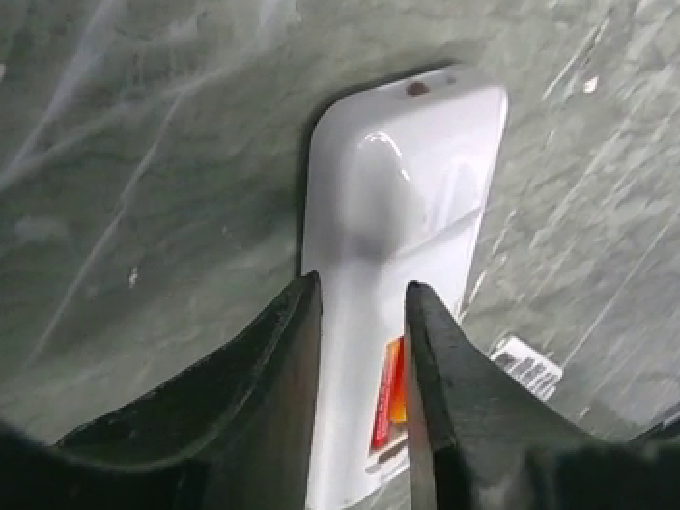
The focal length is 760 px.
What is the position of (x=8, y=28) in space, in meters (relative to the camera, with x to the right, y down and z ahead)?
(-0.046, -0.032, 0.106)

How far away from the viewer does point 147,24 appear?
11.8 cm

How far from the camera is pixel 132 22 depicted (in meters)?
0.12

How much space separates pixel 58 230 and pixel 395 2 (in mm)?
76

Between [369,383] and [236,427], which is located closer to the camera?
[236,427]

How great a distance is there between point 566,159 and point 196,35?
0.14m

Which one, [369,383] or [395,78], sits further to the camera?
[369,383]

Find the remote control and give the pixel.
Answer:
(406, 176)

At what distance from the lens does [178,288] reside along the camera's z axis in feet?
0.52

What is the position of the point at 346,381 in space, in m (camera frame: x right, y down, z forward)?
(0.002, 0.030, 0.182)

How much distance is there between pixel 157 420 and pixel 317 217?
0.277ft

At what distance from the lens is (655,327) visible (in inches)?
16.28

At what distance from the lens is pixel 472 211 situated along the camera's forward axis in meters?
0.18

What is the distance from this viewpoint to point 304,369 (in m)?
0.14

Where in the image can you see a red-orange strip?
(396, 387)

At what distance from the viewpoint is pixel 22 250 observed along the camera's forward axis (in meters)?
0.13

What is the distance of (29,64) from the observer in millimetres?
111

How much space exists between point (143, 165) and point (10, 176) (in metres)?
0.02

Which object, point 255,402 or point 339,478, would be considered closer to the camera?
point 255,402
